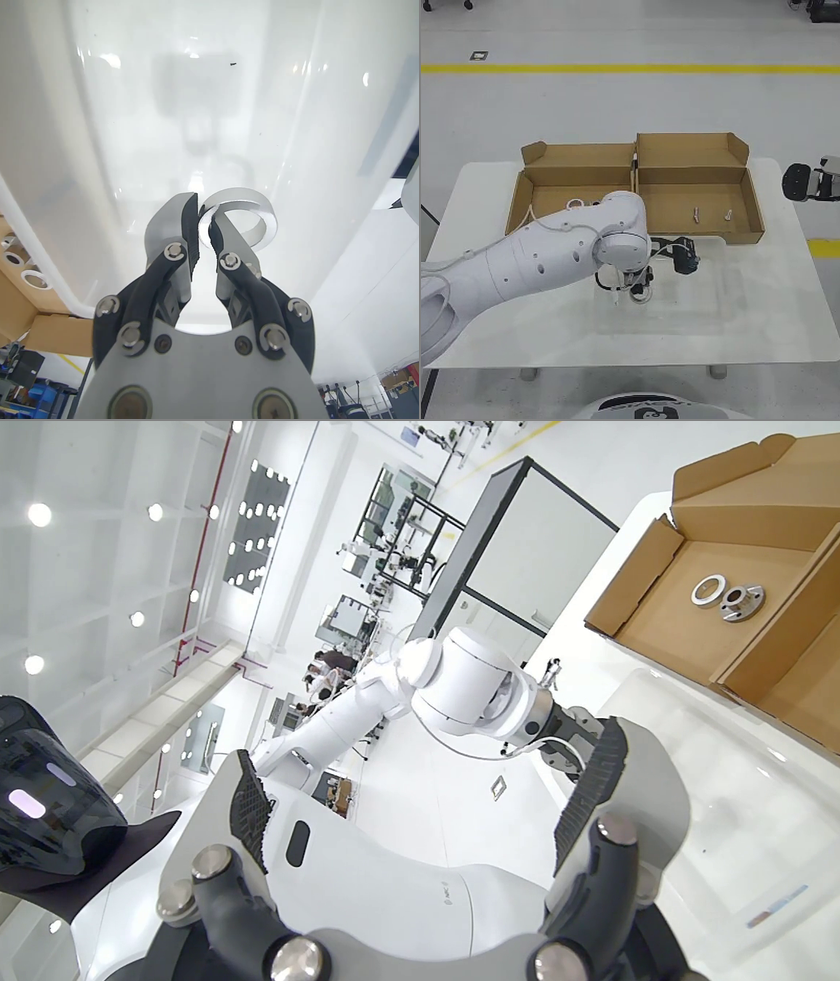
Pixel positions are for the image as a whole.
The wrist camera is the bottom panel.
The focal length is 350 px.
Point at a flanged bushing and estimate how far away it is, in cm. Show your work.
Position in the image: (741, 602)
Edge pixels: (721, 605), (763, 602)
Span in the image = sqrt((763 - 721)^2 + (605 - 602)^2) = 42 px
True span ≈ 4.9 cm
Depth = focal length * true span / span in the image = 350 * 4.9 / 42 = 40.8 cm
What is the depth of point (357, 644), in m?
4.32
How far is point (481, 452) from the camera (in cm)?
481.0
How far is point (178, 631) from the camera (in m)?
5.26
